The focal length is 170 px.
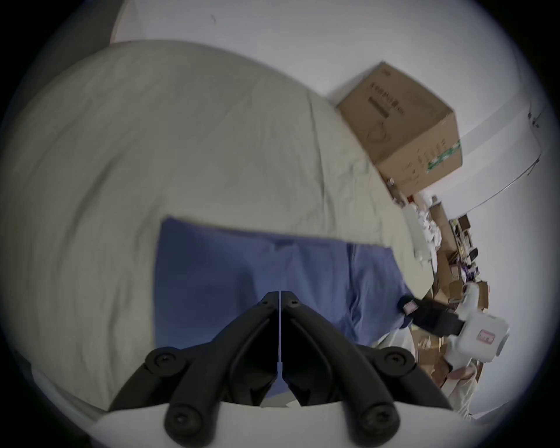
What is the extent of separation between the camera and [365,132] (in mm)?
701

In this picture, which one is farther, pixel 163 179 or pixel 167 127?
pixel 167 127

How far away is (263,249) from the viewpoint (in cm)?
17.9

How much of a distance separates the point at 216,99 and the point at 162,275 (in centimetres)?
31.7

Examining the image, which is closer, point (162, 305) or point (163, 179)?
point (162, 305)

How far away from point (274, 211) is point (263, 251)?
56mm

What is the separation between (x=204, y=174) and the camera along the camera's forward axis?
0.580ft

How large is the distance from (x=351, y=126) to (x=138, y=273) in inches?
41.47

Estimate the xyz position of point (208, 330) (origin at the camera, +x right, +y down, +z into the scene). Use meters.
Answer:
(-0.063, 0.093, 0.118)

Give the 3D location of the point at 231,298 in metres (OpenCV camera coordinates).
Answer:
(-0.046, 0.069, 0.142)

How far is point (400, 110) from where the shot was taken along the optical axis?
0.519 metres

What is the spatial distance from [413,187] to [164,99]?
1.179 metres

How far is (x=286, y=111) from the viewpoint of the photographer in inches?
14.32

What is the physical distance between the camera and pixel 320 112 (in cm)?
51.6

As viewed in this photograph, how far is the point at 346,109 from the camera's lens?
0.821 m

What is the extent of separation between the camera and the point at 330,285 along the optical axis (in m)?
0.207

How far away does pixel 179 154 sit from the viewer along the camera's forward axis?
16.8cm

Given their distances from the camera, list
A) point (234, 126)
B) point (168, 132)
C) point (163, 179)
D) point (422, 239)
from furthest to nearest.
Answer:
1. point (422, 239)
2. point (234, 126)
3. point (168, 132)
4. point (163, 179)

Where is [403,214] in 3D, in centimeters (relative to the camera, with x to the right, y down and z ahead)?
(50.5, -4.3, 56.0)

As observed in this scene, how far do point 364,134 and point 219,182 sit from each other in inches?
33.18

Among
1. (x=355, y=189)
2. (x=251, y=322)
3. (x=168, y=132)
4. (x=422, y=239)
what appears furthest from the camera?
(x=422, y=239)

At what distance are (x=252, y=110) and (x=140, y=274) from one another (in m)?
0.337

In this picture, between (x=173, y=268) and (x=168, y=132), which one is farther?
(x=168, y=132)
